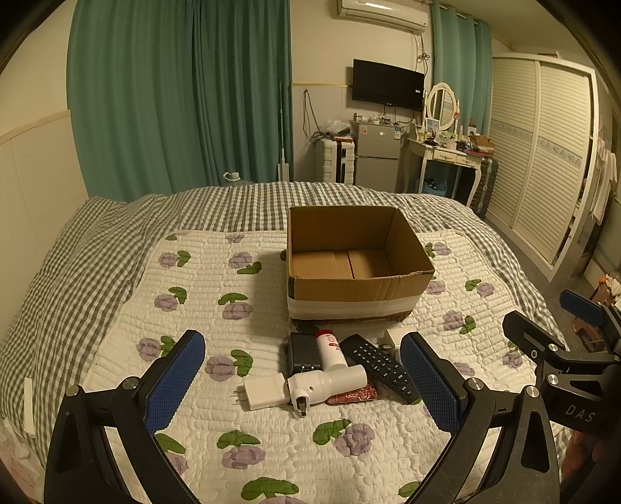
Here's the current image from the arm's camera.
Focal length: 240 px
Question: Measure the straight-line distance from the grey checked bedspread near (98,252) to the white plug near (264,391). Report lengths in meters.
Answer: 0.498

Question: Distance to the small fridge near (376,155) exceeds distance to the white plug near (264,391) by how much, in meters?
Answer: 1.563

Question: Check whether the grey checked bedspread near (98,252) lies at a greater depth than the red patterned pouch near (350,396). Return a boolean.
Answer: true

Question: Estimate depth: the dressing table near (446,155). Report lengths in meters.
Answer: 1.691

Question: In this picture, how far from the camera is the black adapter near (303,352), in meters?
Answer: 0.307

